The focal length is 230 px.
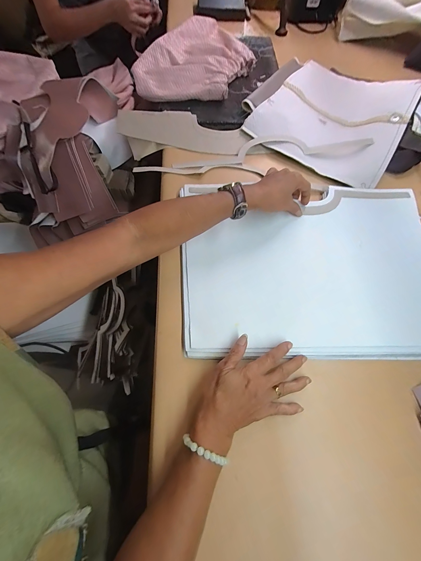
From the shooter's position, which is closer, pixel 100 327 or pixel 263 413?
pixel 263 413

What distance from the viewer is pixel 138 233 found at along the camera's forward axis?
283mm

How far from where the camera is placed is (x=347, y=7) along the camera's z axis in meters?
0.657

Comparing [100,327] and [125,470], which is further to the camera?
[100,327]

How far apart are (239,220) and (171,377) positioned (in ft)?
0.897

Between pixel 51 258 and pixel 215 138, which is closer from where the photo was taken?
pixel 51 258

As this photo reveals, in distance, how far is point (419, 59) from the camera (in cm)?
65.5

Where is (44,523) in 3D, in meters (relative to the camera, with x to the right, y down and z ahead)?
(-0.136, 0.199, 0.189)

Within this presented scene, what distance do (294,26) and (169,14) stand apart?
21.44 inches

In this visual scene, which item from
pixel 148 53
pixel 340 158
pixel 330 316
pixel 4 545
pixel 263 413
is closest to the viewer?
pixel 4 545

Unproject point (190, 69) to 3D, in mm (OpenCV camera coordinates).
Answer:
(-45, -478, 525)

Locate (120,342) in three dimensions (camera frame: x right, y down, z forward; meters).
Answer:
(-0.269, 0.186, 0.691)

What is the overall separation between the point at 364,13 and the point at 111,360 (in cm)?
121.9

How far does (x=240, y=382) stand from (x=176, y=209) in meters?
0.230

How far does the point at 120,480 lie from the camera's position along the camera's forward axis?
377mm

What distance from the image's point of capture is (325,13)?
74.3 centimetres

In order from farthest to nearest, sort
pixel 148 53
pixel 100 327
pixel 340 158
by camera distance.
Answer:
pixel 100 327
pixel 148 53
pixel 340 158

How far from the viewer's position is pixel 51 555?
0.617ft

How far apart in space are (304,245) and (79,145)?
543 mm

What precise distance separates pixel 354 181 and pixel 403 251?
0.556 ft

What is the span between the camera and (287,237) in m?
0.410

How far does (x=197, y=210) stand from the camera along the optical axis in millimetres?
312

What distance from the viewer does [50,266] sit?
0.190 meters
